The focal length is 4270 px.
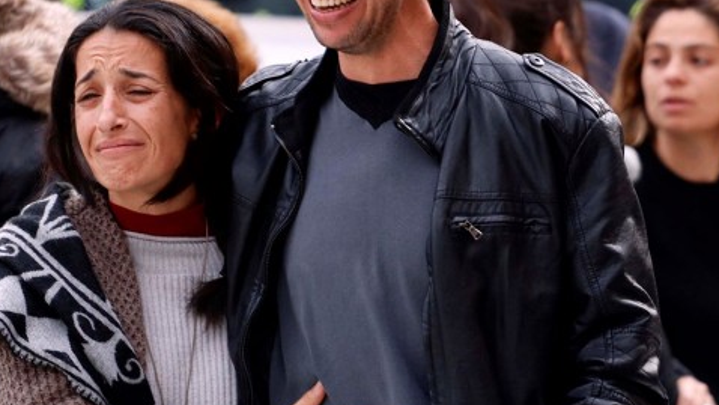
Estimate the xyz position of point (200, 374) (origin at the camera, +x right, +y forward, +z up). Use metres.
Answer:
(-0.28, 7.59, -0.31)

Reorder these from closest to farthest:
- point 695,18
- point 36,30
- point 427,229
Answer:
point 427,229
point 36,30
point 695,18

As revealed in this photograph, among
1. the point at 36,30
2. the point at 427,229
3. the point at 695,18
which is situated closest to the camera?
the point at 427,229

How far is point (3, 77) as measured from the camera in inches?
371

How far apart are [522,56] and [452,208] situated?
549 mm

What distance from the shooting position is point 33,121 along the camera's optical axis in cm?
949

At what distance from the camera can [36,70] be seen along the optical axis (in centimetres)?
941

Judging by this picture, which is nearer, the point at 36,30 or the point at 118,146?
the point at 118,146

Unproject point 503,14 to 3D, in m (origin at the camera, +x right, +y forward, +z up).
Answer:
(0.34, 10.16, 0.45)

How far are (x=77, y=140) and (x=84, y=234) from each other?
260 mm

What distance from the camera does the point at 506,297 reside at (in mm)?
6945

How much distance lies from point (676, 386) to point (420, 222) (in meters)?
2.81

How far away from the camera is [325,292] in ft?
23.6

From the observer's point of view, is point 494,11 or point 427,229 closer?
point 427,229

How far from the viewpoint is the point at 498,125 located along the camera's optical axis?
7088mm

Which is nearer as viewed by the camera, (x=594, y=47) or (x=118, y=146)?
(x=118, y=146)

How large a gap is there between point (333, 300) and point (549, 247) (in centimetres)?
40

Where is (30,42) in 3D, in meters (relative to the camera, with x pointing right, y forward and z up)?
(-0.73, 9.52, 0.36)

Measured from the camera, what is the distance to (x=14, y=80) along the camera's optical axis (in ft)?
30.8

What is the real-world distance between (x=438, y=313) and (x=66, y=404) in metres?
0.74

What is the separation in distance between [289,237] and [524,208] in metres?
0.52

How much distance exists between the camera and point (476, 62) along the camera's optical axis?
730cm

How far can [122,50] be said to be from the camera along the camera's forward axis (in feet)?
24.9
